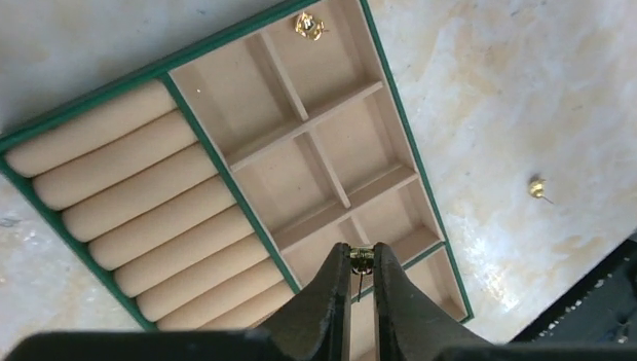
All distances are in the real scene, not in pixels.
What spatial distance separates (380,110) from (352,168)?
0.111 ft

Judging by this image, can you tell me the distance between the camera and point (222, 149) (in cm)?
20.8

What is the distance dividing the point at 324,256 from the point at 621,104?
22.9 cm

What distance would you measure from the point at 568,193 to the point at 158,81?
27.2cm

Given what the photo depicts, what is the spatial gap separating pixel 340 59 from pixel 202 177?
85mm

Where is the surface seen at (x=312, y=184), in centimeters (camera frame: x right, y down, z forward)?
(-0.2, 0.2, 23.3)

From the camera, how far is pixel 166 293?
0.688 ft

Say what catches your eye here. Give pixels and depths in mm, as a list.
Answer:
- flat tray (229, 83): 204 mm
- gold stud (536, 188): 285 mm

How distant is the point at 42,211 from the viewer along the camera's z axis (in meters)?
0.18

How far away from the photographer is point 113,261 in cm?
19.7

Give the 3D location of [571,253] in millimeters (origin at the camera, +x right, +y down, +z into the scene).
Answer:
(195, 56, 322)

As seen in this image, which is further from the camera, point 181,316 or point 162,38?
point 181,316

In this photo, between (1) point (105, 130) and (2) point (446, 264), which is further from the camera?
(2) point (446, 264)

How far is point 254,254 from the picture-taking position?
21.6 centimetres

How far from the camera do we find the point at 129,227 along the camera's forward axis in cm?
19.6

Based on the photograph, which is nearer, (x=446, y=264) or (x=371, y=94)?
(x=371, y=94)

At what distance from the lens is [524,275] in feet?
1.03

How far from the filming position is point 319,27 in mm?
204
